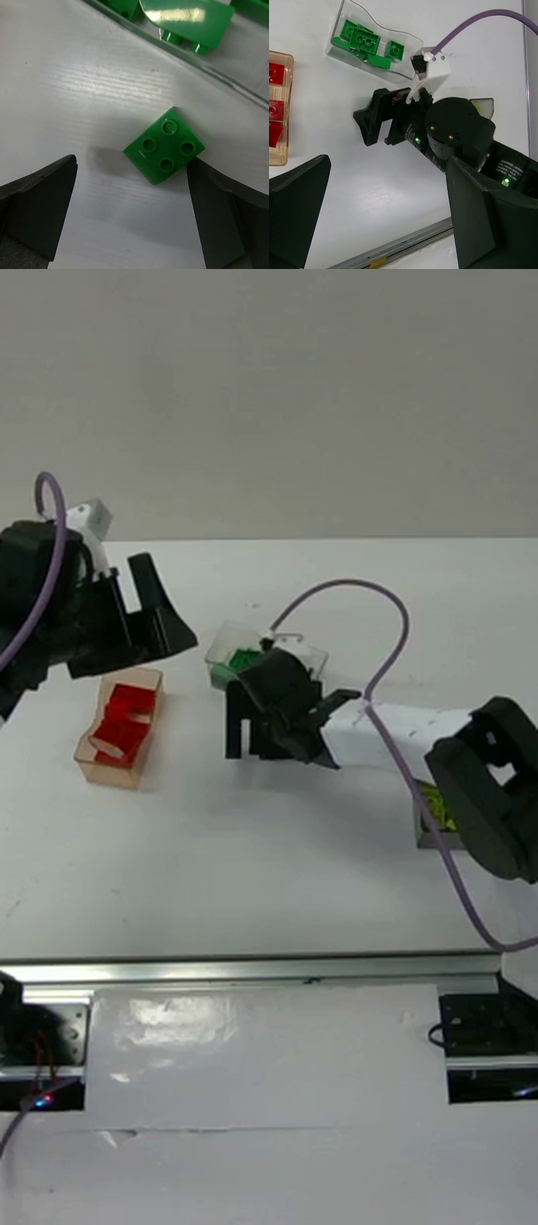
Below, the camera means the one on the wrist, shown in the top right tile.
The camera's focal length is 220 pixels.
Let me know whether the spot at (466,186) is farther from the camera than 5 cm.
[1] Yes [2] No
[1]
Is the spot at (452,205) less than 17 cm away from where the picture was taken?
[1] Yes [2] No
[1]
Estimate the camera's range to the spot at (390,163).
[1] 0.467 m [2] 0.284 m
[1]
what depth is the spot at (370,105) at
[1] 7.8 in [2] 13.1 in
[2]
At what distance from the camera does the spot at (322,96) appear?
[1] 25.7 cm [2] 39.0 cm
[2]
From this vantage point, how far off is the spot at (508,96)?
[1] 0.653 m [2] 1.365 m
[1]
